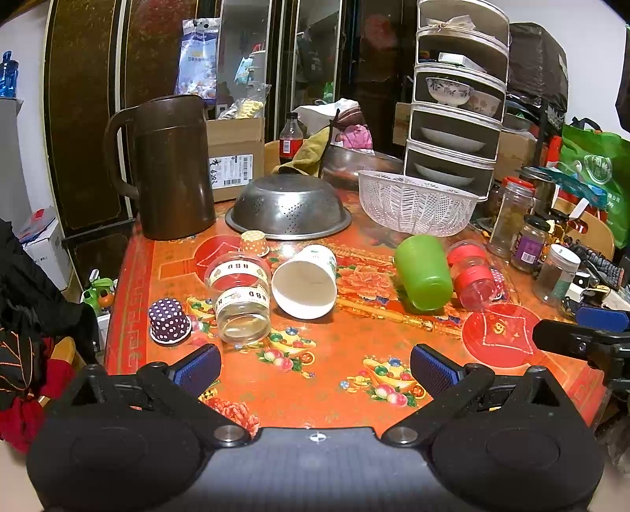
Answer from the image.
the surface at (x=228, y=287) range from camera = 0.273 meters
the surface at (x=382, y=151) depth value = 1.386 meters
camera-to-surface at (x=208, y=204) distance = 0.518 meters
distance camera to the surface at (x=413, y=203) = 0.446 meters
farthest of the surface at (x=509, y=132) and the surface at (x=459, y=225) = the surface at (x=509, y=132)
